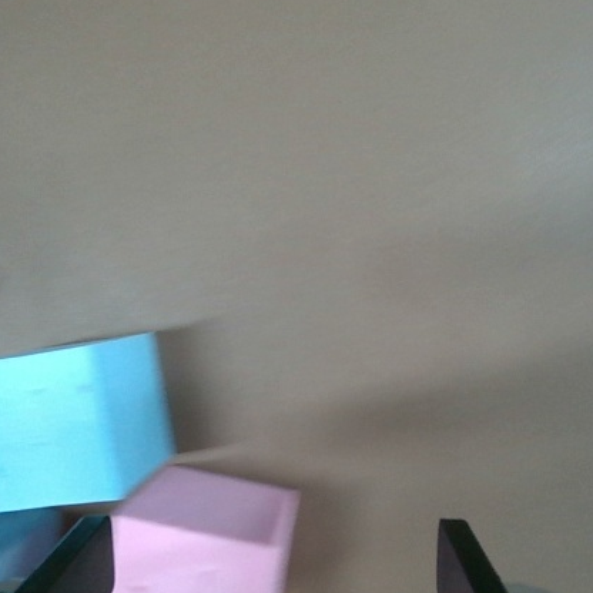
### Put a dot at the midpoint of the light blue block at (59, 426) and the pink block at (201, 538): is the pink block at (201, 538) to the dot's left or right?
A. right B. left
A. right

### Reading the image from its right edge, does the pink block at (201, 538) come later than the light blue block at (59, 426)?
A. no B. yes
A. no

